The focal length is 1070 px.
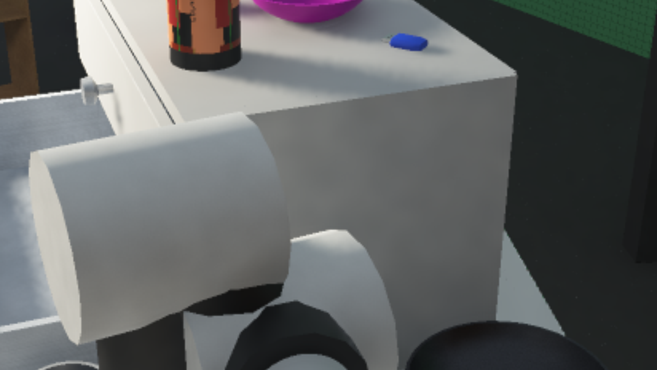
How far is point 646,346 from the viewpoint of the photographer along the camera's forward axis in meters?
2.31

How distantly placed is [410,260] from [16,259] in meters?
0.41

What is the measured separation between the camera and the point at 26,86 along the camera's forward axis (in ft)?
9.28

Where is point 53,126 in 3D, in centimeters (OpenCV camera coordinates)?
(-31.7, -6.7, 122.2)

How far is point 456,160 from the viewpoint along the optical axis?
853 mm

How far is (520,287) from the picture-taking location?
104.6 cm

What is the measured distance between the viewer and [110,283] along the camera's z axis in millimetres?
522

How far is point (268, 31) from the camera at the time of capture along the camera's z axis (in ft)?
3.04

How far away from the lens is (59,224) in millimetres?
527

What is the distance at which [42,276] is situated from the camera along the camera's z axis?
3.362ft

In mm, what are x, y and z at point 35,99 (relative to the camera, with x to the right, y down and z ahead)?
(-332, -97, 1200)

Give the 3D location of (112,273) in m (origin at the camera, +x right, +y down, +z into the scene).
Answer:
(-0.106, 0.043, 0.522)

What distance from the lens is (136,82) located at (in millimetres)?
868
